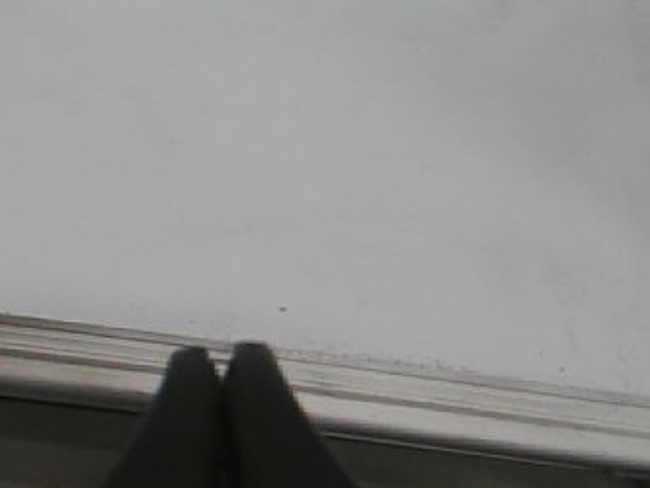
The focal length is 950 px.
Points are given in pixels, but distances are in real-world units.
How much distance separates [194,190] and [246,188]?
1.6cm

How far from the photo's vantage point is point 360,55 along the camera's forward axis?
11.52 inches

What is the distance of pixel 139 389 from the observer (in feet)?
0.86

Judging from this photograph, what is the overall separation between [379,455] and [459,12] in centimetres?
13.5

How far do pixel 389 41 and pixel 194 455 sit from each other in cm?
22.4

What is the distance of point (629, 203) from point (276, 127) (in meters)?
0.11

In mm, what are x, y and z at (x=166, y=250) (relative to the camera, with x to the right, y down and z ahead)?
(-46, 2, 275)

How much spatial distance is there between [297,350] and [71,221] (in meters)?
0.07

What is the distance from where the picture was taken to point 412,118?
291mm

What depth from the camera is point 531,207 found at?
0.29m

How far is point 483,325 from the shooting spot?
28.3 cm

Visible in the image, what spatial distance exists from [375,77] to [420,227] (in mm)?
48

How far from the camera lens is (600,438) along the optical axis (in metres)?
0.28

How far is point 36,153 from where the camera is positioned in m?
0.27

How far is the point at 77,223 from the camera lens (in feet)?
0.90

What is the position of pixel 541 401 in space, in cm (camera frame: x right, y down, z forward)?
(5.9, 4.3, 27.7)

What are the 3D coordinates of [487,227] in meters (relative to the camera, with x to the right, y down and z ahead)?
(0.047, -0.005, 0.288)

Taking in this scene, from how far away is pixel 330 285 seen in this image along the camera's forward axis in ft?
0.92
